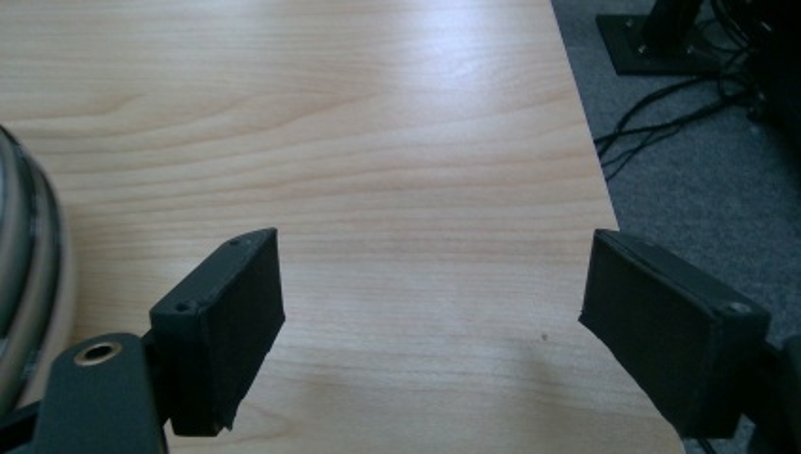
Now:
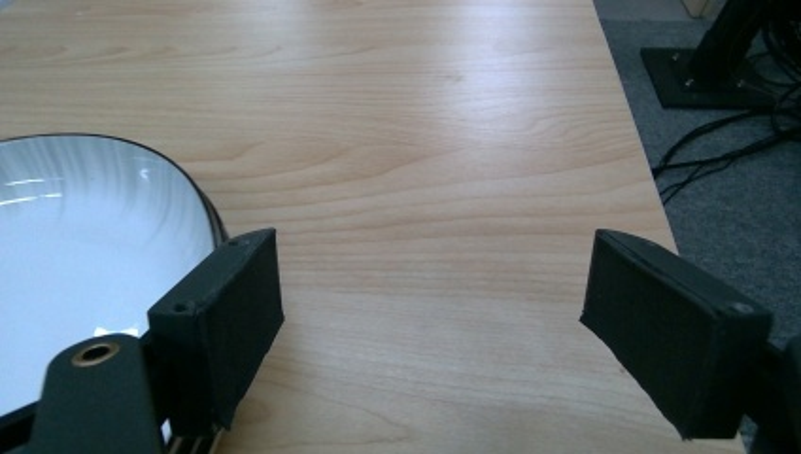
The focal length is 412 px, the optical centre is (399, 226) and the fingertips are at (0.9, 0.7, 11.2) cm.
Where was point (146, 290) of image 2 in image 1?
out of view
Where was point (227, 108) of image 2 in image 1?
[105, 56]
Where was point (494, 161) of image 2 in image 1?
[411, 108]
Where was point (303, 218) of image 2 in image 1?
[183, 178]
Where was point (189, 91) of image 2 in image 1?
[59, 37]
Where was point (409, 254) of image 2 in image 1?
[305, 214]
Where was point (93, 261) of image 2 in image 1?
out of view
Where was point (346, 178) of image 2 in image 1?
[239, 132]
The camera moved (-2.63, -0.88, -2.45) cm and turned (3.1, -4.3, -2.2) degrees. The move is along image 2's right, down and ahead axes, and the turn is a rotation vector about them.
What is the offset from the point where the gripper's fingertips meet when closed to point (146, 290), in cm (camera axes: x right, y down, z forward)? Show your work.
Same point in image 1: out of view, so can't triangulate
Depth by eye: about 14.9 cm
Right of the camera = (x - centre x) * depth / focal length = (146 - 399) * 14.9 / 412 = -9.1 cm
Down from the camera = (y - centre y) * depth / focal length = (290 - 226) * 14.9 / 412 = 2.3 cm
From the fingertips = (right, down, depth) - fingertips = (-9.1, 2.3, 14.9) - (0.9, 0.7, 11.2) = (-10.0, 1.6, 3.7) cm
Between the fingers? no
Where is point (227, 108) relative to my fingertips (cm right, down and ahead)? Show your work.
Same point in image 1: (105, 56)
Lens distortion: small
With the camera's turn undone = (105, 56) rotated by (-3.1, 4.3, 2.2) degrees = (160, 79)
Shift in x = 160 - 227 = -67 px
Pixels from centre = 160 - 399 = -239 px
Depth = (focal length * move right - pixels from centre * move ahead) / shift = (412 * (-2.63) - (-239) * (-2.45)) / (-67) = (-1083.56 - 585.55) / (-67) = -1669.11 / (-67) = 24.9 cm
Right of the camera = (x - centre x) * depth / focal length = (227 - 399) * 24.9 / 412 = -10.4 cm
Down from the camera = (y - centre y) * depth / focal length = (108 - 226) * 24.9 / 412 = -7.1 cm
From the fingertips = (right, down, depth) - fingertips = (-10.4, -7.1, 24.9) - (0.9, 0.7, 11.2) = (-11.3, -7.8, 13.7) cm
Between the fingers? no
